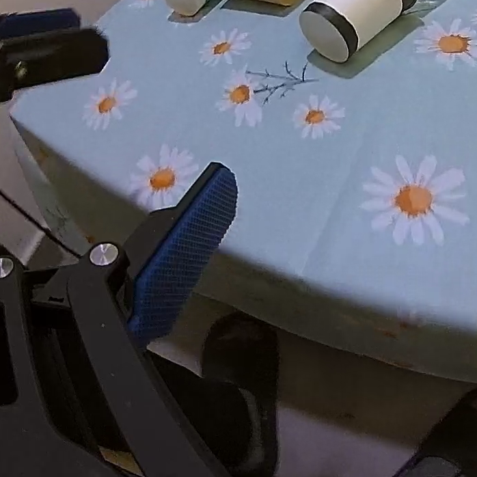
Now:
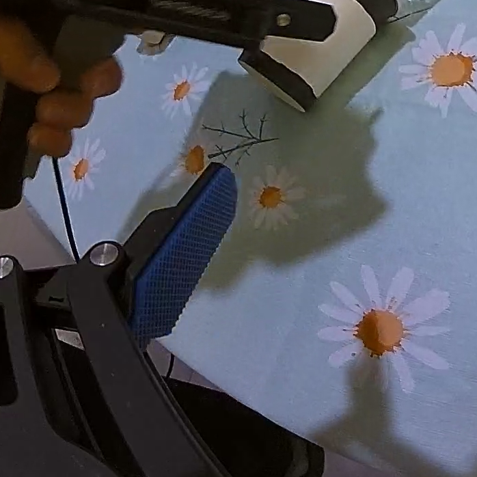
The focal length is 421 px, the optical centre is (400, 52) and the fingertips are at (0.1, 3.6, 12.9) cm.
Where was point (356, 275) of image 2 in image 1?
[391, 162]
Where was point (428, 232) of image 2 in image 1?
[444, 136]
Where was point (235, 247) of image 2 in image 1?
[284, 153]
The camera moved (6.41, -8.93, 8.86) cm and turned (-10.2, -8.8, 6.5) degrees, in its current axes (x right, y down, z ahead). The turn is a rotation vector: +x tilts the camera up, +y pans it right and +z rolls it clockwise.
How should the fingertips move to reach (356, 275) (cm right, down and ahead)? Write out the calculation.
Match in image 1: (391, 162)
Lens distortion: too large to triangulate
Estimated depth ~ 18.9 cm
Right of the camera ~ -2.2 cm
Down from the camera ~ 11.2 cm
Offset = (right, down, depth) - fingertips = (-2.2, 11.2, 18.9) - (0.1, 3.6, 12.9) = (-2.3, 7.6, 6.0) cm
Is that point where the fingertips would close? no
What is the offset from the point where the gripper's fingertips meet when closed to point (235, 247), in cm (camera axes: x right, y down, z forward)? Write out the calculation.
Match in image 1: (284, 153)
Lens distortion: too large to triangulate
Estimated depth ~ 21.3 cm
Right of the camera ~ -9.6 cm
Down from the camera ~ 11.4 cm
Offset = (right, down, depth) - fingertips = (-9.6, 11.4, 21.3) - (0.1, 3.6, 12.9) = (-9.7, 7.8, 8.4) cm
Is that point where the fingertips would close? no
